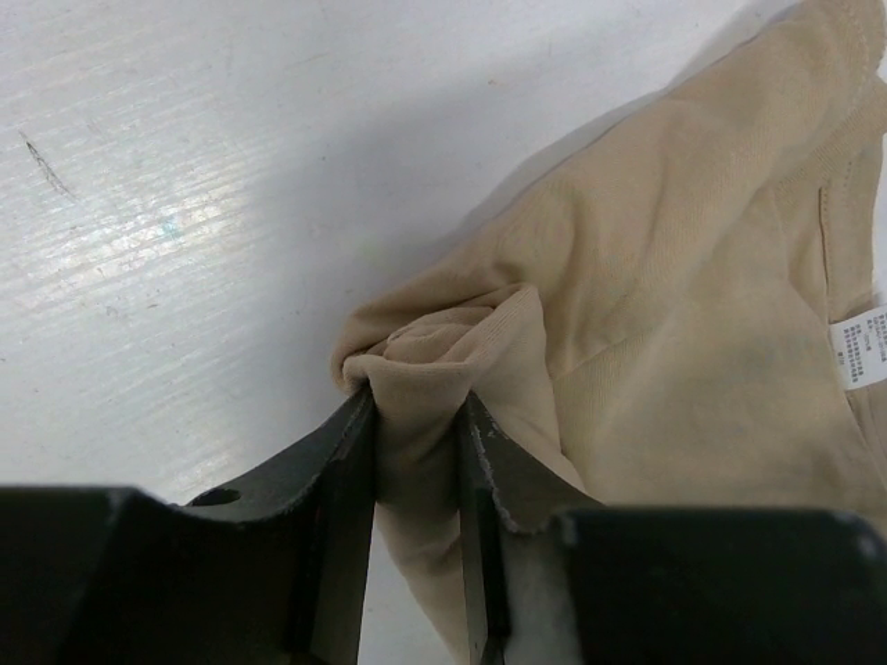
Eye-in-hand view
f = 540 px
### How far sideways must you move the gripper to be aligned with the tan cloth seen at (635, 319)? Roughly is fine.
Right: 73 mm

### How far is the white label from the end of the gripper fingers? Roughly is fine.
199 mm

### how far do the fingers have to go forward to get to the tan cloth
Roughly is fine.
45 mm

